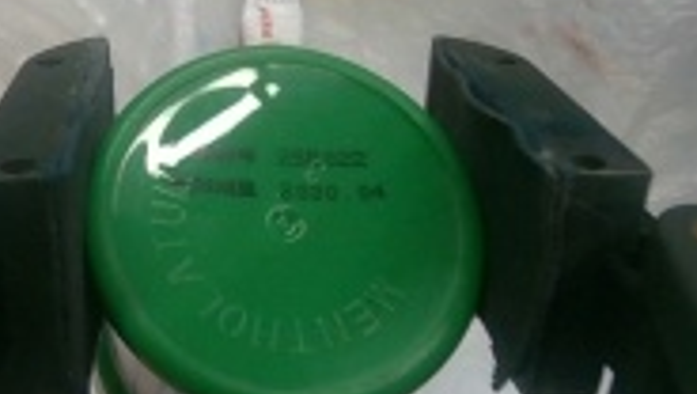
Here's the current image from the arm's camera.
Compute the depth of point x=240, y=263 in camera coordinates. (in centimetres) 7.7 centimetres
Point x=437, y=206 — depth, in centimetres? 8.4 centimetres
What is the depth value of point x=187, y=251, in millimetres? 76 millimetres
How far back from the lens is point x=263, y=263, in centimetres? 7.8 centimetres
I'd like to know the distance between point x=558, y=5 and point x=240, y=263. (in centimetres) 29.8 centimetres
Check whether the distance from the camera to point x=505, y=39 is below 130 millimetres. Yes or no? No
